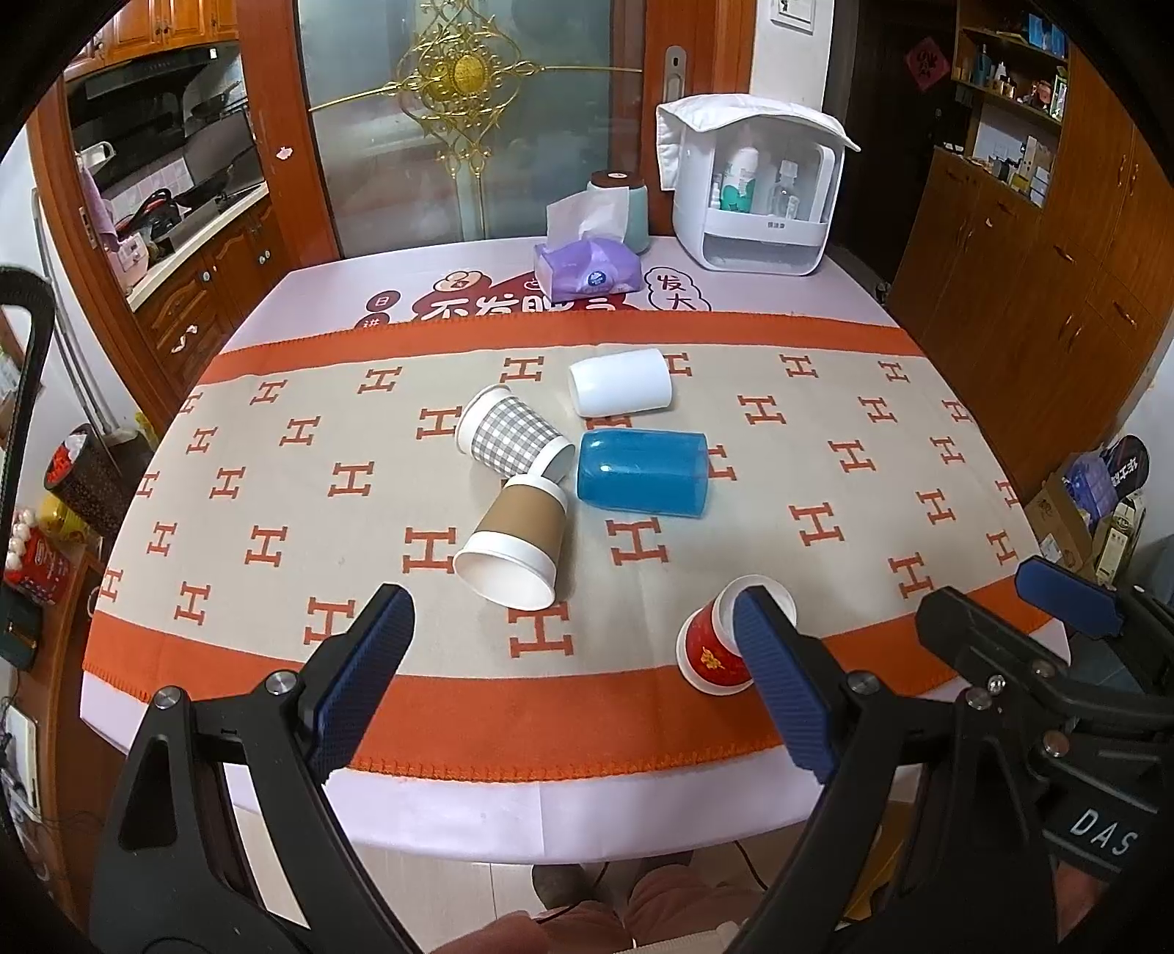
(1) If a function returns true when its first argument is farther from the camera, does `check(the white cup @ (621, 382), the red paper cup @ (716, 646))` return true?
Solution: Yes
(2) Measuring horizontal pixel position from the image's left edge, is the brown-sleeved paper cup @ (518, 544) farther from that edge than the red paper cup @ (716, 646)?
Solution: No
